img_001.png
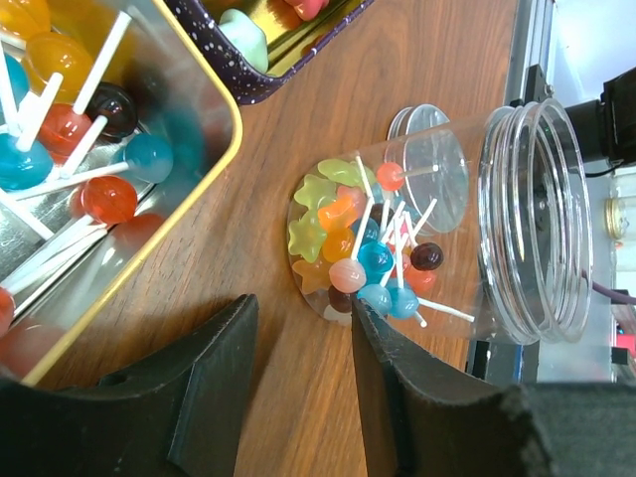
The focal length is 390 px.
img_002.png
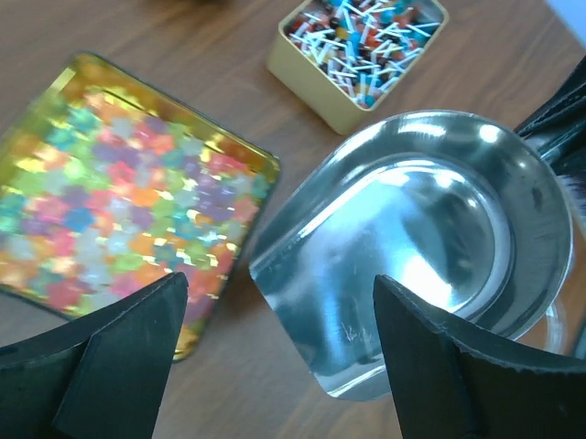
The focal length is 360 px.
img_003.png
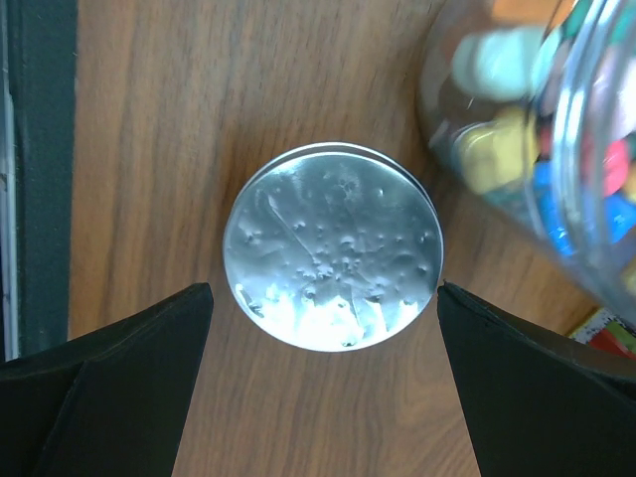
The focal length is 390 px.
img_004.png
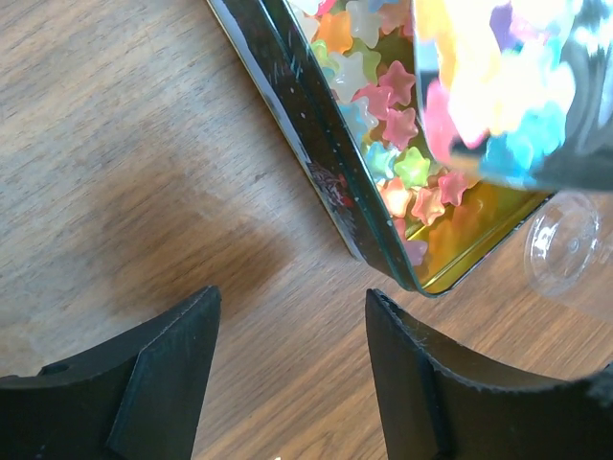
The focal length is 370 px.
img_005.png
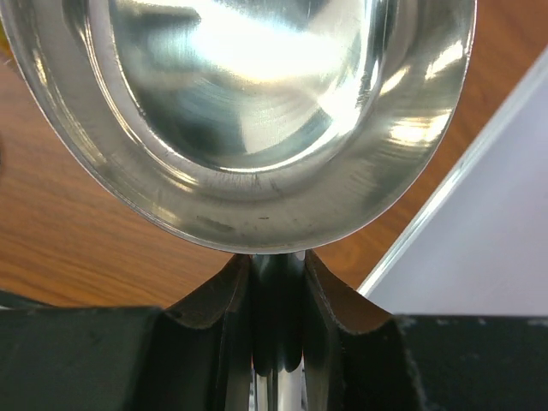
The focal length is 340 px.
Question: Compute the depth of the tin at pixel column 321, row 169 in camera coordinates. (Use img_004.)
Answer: 6.0in

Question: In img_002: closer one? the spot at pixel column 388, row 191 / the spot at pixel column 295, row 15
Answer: The spot at pixel column 388, row 191

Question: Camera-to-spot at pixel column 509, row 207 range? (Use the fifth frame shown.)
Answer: 14.4in

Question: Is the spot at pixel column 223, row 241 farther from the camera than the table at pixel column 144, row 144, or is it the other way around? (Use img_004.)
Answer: The spot at pixel column 223, row 241

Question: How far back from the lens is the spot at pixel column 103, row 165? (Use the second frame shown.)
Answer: 11.0in

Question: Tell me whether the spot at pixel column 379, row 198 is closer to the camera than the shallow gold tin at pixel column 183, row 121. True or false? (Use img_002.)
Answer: True

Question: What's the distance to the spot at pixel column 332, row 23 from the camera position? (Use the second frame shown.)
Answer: 15.2in

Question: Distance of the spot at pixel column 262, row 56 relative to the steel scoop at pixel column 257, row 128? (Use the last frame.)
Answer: 0.9in

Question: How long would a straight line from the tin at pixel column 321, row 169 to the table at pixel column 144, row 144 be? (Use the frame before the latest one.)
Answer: 2.8in

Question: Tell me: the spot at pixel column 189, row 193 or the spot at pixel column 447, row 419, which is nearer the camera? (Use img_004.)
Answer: The spot at pixel column 447, row 419

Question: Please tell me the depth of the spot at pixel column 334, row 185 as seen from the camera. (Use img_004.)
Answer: 6.0in

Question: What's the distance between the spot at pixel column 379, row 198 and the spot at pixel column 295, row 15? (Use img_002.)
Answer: 9.7in

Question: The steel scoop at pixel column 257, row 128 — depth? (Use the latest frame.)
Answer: 4.5in

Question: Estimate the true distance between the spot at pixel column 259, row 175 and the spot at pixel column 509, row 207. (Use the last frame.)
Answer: 14.2in

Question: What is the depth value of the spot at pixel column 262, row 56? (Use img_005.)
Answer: 4.3in

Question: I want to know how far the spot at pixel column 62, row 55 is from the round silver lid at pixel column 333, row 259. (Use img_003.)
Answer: 4.7in

